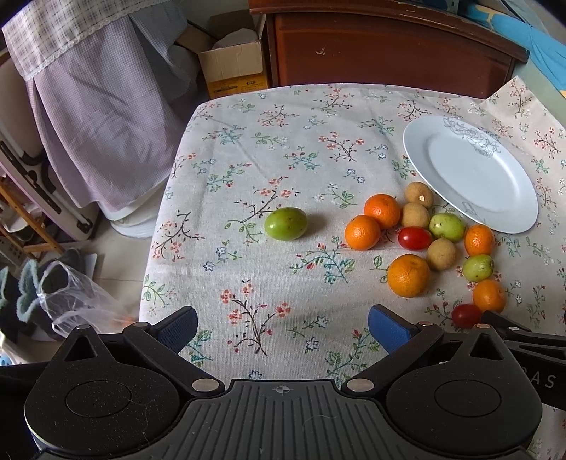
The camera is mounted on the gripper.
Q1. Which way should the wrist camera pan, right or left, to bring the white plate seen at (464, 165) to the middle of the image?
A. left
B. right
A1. B

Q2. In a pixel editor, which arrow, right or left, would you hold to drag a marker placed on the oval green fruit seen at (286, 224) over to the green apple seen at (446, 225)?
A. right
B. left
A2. A

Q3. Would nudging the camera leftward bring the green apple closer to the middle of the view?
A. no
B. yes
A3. A

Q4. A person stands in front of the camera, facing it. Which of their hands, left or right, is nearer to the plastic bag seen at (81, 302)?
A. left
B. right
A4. B

